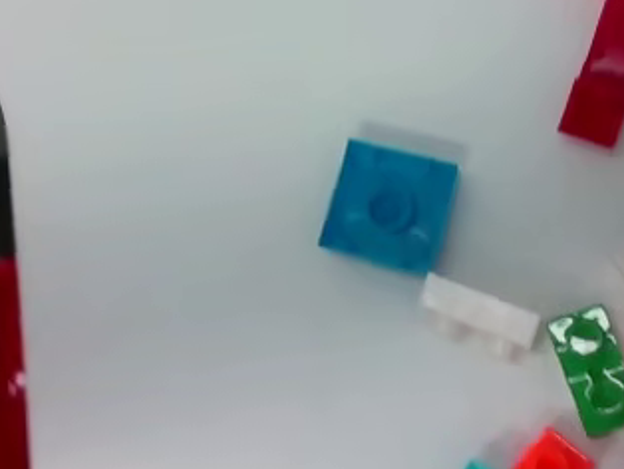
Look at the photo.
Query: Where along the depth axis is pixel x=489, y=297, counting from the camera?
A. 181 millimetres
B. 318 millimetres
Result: B
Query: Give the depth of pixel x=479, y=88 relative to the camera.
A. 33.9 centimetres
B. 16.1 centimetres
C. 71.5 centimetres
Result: A
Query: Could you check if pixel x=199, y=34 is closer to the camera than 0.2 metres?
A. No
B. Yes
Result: A
